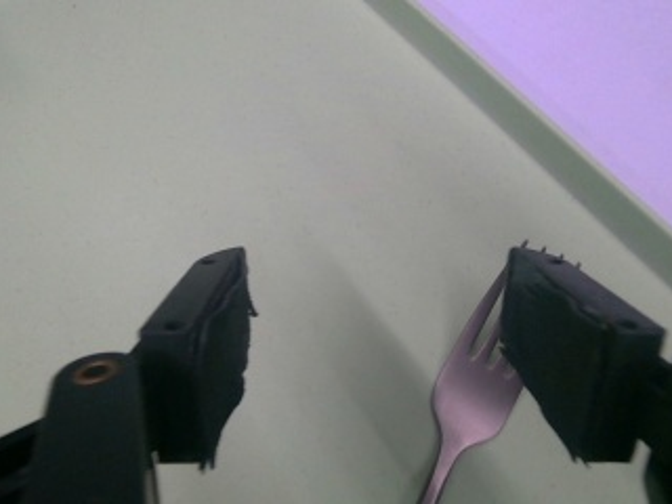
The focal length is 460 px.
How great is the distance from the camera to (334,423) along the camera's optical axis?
14.6 centimetres

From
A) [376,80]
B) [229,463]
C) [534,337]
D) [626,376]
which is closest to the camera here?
[626,376]

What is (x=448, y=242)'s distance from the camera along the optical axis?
0.162 meters

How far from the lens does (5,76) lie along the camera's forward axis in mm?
210

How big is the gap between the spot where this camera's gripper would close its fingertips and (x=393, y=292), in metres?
0.048

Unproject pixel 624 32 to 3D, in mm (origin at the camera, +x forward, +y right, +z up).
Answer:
(190, 121, 92)

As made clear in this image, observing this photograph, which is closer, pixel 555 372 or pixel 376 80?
pixel 555 372

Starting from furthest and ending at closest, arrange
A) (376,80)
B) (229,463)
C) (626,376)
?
(376,80), (229,463), (626,376)

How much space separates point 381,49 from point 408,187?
0.219ft

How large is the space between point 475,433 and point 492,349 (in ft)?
0.088

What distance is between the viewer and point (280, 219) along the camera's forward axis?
0.172 m

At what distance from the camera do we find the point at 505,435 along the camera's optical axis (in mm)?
140

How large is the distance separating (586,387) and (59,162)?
204 millimetres

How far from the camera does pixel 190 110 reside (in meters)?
0.193

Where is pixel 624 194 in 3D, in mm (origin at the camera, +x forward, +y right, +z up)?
(150, 96, 19)

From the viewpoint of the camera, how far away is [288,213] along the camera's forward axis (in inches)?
6.77

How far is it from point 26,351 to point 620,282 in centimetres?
20.9

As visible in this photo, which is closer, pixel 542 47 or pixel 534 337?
pixel 534 337

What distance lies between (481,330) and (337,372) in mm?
50

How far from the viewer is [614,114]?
178 millimetres

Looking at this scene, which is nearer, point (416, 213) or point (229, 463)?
point (229, 463)

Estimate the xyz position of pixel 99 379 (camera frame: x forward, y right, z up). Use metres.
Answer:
(0.063, -0.033, -0.018)

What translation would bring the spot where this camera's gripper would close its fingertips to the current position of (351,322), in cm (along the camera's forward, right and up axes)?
(4.4, -0.3, -1.8)

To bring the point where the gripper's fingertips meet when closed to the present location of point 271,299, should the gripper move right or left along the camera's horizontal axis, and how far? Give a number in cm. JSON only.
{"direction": "left", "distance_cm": 3.1}

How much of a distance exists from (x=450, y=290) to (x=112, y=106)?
0.162 metres

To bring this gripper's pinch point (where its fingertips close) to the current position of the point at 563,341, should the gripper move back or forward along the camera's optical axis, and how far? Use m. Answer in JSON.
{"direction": "back", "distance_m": 0.032}

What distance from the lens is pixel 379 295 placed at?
0.519ft
